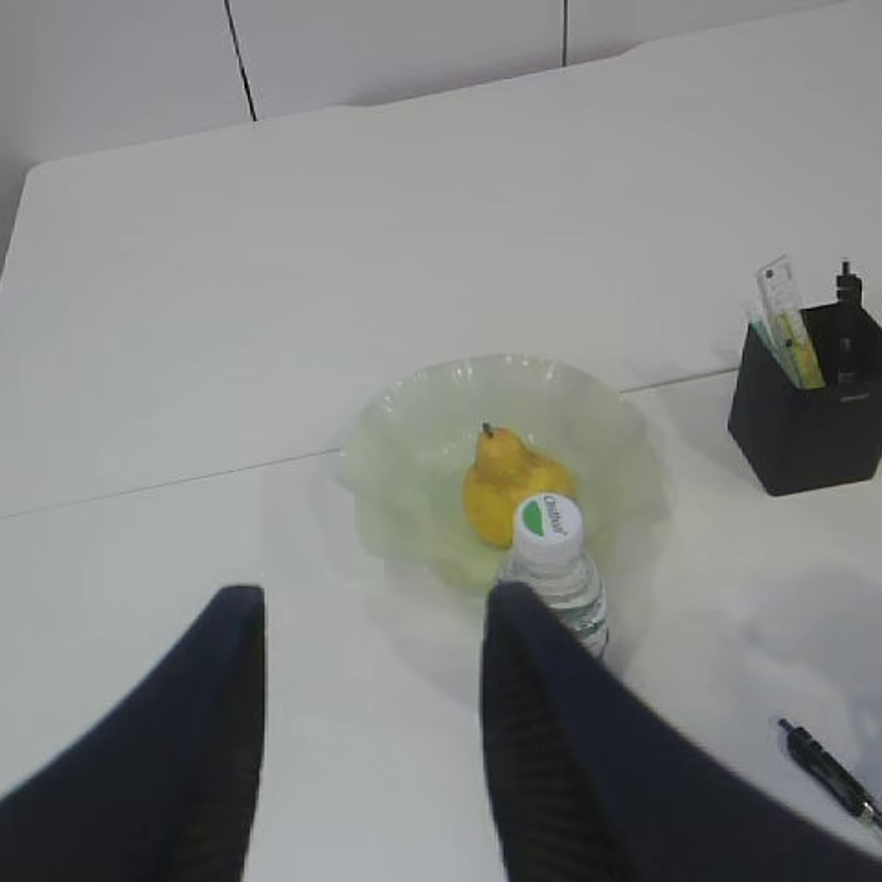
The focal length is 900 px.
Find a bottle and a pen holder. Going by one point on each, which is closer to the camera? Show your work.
Bottle: pixel (548, 559), depth ≈ 41.7 cm
Pen holder: pixel (805, 440), depth ≈ 58.7 cm
Comparison: 41.7 < 58.7
Closer: bottle
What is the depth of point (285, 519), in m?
0.677
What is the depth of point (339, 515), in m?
0.671
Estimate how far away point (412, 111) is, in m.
1.112
